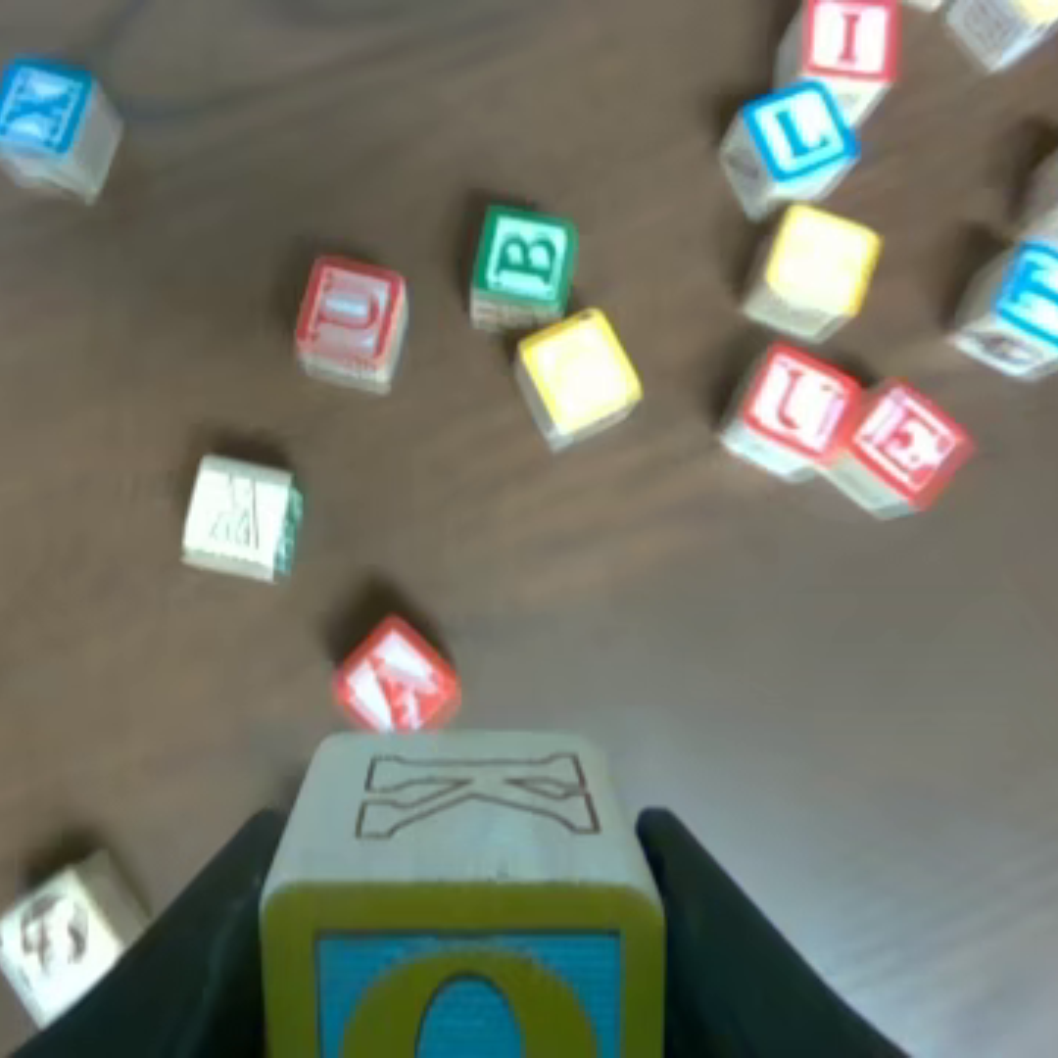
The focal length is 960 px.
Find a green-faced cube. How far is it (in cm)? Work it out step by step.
Position in the image: (527, 248)
Endpoints: (477, 264), (570, 280)
Apparent size = sqrt((570 - 477)^2 + (280 - 264)^2) = 94 px
True size ≈ 3.1 cm
Depth = focal length * true size / apparent size = 960 * 3.1 / 94 = 31.7 cm
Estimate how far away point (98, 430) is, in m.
0.335
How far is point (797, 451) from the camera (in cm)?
30.4
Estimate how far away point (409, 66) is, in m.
0.351
